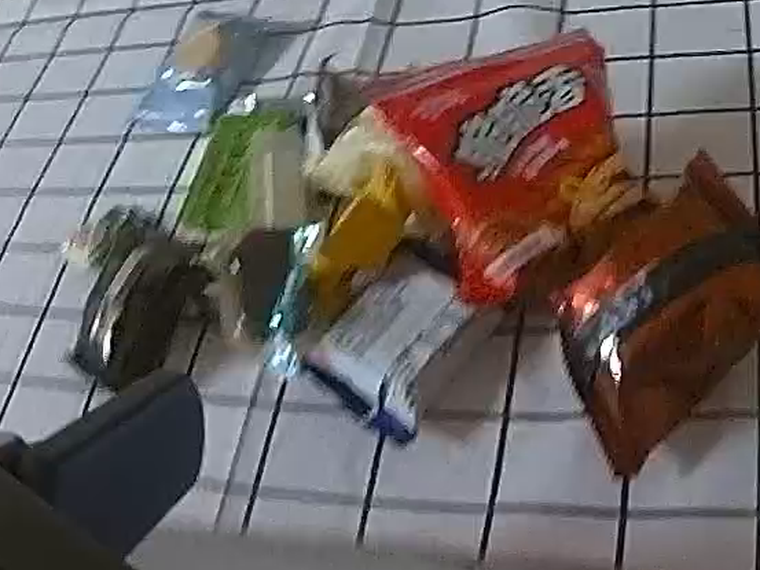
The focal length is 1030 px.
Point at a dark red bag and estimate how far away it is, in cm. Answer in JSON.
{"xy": [672, 293], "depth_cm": 33.6}
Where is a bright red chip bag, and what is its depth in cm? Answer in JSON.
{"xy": [524, 155], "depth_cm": 39.7}
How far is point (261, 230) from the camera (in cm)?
43.0
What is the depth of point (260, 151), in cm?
46.3
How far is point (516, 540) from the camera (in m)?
0.34
